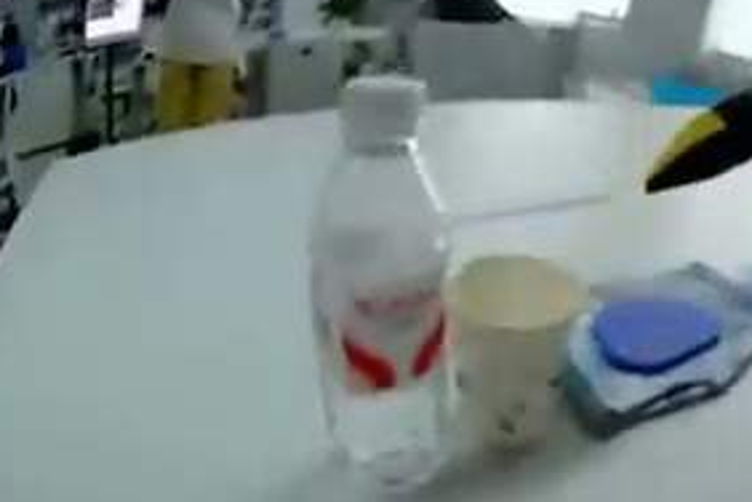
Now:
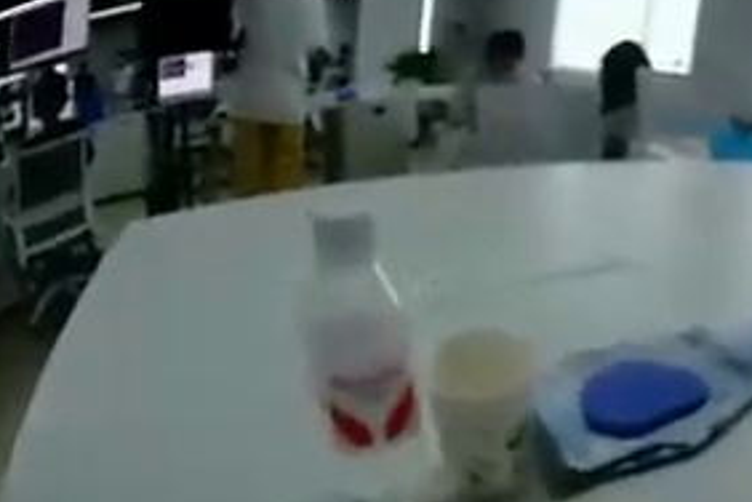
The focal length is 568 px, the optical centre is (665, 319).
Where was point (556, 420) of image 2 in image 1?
[581, 357]
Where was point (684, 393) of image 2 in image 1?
[703, 330]
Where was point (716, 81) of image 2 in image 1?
[654, 29]
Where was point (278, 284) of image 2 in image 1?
[227, 217]
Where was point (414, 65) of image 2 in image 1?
[345, 6]
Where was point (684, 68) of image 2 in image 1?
[621, 15]
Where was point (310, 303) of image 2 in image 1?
[328, 206]
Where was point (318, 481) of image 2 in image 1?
[308, 440]
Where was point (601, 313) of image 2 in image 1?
[588, 247]
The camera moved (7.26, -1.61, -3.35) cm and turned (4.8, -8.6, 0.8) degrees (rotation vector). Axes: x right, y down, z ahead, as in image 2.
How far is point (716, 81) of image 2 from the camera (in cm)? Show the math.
Same point in image 1: (654, 29)
Lens distortion: too large to triangulate
Depth by eye ≈ 318.2 cm
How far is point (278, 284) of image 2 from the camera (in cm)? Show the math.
Same point in image 1: (227, 217)
Lens distortion: too large to triangulate
Depth by eye ≈ 53.9 cm
